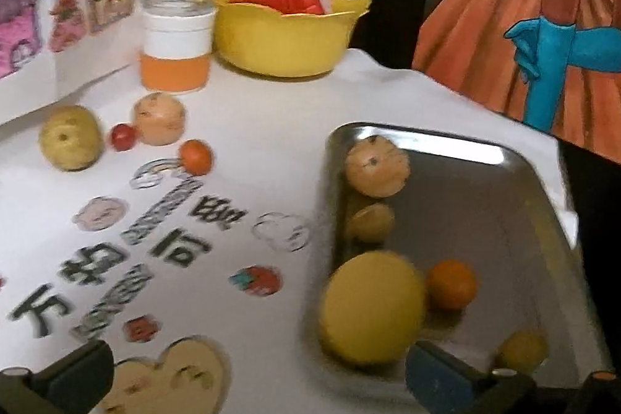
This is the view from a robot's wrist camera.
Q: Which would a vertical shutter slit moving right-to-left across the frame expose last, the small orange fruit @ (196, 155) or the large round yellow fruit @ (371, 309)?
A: the small orange fruit
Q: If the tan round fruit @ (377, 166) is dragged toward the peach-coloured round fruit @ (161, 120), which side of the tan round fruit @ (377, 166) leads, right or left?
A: left
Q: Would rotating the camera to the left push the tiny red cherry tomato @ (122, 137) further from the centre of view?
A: no
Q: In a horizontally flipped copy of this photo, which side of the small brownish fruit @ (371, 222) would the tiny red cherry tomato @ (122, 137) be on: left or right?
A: right
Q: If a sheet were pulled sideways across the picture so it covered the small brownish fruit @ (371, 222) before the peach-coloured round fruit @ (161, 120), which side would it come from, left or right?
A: right
